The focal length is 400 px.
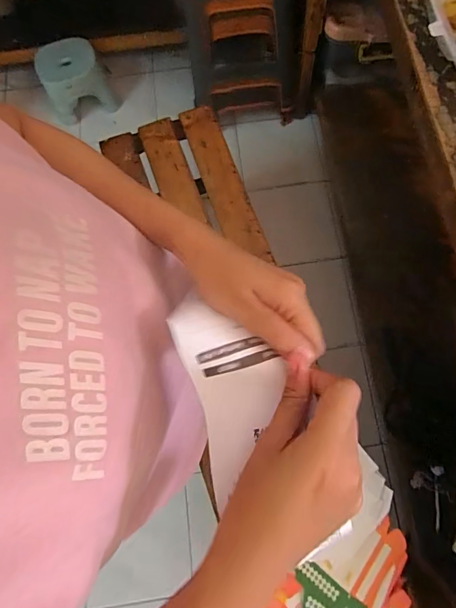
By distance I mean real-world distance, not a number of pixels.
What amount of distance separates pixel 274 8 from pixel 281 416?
1218 mm

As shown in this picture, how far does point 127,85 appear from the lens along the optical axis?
167.4 centimetres

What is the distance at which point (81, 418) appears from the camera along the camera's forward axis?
0.216 m

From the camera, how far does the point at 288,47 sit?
117.1 centimetres

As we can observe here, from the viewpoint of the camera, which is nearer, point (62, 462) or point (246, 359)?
point (62, 462)

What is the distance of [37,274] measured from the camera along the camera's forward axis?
208 mm

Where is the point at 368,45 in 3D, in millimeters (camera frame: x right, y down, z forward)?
(411, -758, 1043)

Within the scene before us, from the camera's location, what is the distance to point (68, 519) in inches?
8.53

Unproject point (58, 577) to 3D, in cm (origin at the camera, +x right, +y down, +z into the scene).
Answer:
(-7.9, 12.7, 21.7)

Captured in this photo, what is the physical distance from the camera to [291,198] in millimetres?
1443

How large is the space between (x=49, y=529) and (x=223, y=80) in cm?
142.7

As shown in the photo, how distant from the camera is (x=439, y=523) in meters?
0.931

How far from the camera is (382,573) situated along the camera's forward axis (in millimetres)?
757

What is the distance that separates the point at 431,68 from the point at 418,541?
3.258 feet

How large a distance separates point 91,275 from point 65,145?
0.533ft

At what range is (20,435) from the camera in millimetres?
198

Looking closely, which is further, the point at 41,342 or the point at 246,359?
the point at 246,359

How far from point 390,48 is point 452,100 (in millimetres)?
610

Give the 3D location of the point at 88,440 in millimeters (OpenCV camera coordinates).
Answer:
(-68, 65, 218)

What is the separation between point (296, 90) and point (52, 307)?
135.8 cm
